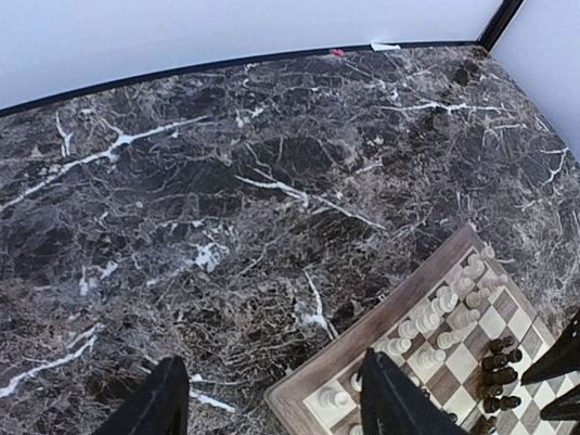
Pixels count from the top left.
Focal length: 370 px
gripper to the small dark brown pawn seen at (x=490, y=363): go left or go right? Right
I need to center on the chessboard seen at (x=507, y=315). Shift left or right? Right
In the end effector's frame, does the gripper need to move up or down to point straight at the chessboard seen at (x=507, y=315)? Down
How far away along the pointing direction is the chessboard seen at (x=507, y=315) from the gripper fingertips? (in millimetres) 175 mm
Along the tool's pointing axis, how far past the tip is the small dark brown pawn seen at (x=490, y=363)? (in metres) 0.124 m
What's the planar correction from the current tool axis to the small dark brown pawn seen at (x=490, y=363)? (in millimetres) 213 mm to the right, 193 mm down
